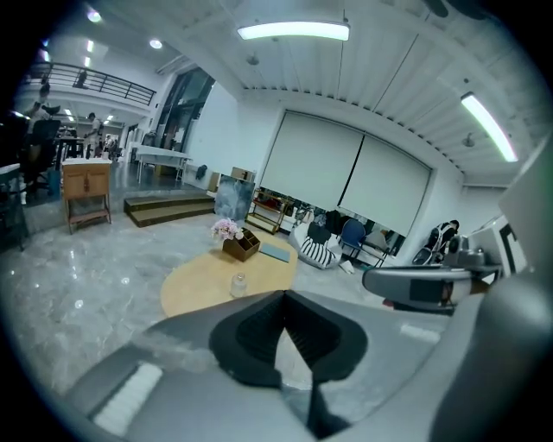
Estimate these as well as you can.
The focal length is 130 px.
Query: What's the z-distance of pixel 289,210 from the camera? Measure in metres.
Result: The distance between the lens and pixel 289,210 is 2.48 m.
Query: i need the depth for pixel 222,156
Measure in metres.
Result: The photo places pixel 222,156 at a depth of 2.58 m.
Query: How far is pixel 289,210 to pixel 351,299? Measure in metres.
Result: The 3D distance between pixel 289,210 and pixel 351,299 comes to 1.78 m.
Query: camera to pixel 397,255 distance pls
Measure in metres.
Result: Pixel 397,255 lies at roughly 2.20 m from the camera.
Query: How far is pixel 384,240 from where the picture was taken? Measure in metres.
Result: The camera depth at pixel 384,240 is 1.98 m.
Query: I want to know how far pixel 185,205 is from the camera. Measure in metres.
Result: The z-distance from the camera to pixel 185,205 is 1.96 m.
Query: i need the depth for pixel 351,299
Measure in metres.
Result: In camera coordinates, pixel 351,299 has a depth of 1.28 m.
